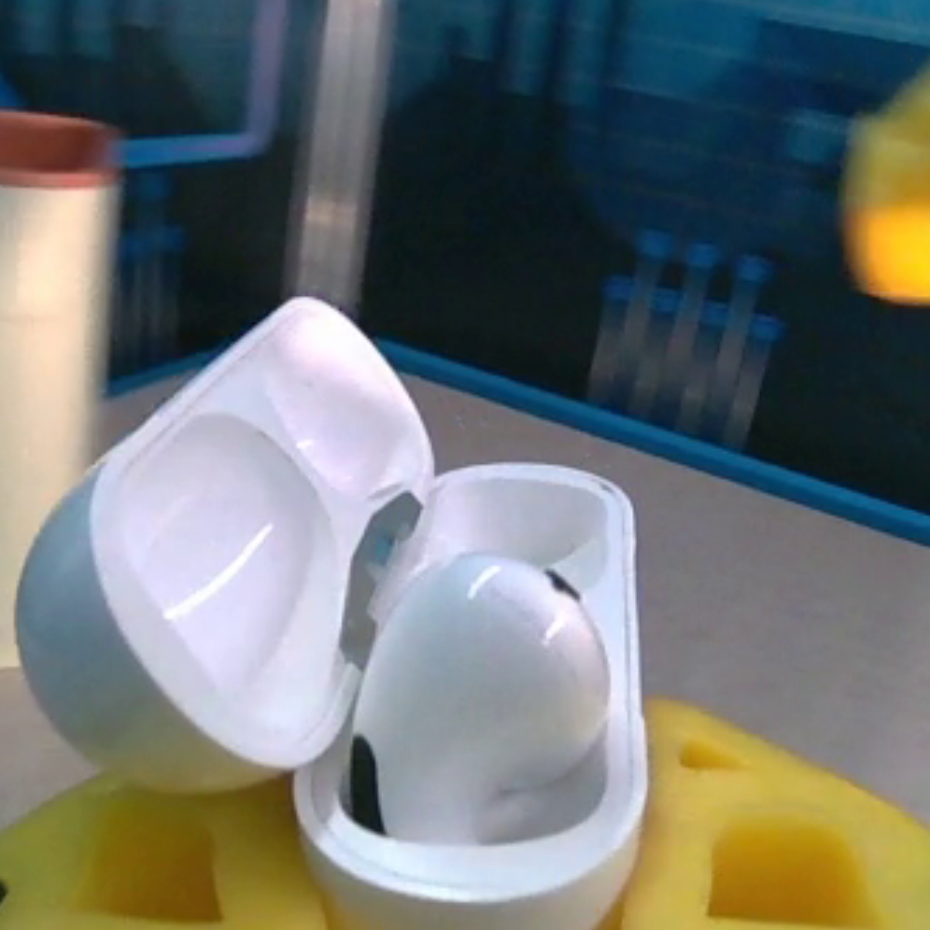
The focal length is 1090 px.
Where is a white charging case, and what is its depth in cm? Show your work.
Position in the image: (205, 592)
Opposite edges: (157, 412), (610, 905)
Apparent span = sqrt((610 - 157)^2 + (905 - 412)^2) = 670 px
Physical span ≈ 4.1 cm
Distance from the camera = focal length * physical span / apparent span = 1090 * 4.1 / 670 = 6.7 cm
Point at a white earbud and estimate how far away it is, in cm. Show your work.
Position in the image: (480, 710)
Opposite edges: (362, 685), (606, 720)
Apparent span = sqrt((606 - 362)^2 + (720 - 685)^2) = 246 px
Physical span ≈ 1.5 cm
Distance from the camera = focal length * physical span / apparent span = 1090 * 1.5 / 246 = 6.6 cm
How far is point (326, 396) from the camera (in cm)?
9.6
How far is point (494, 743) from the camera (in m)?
0.064
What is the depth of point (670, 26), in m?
0.760
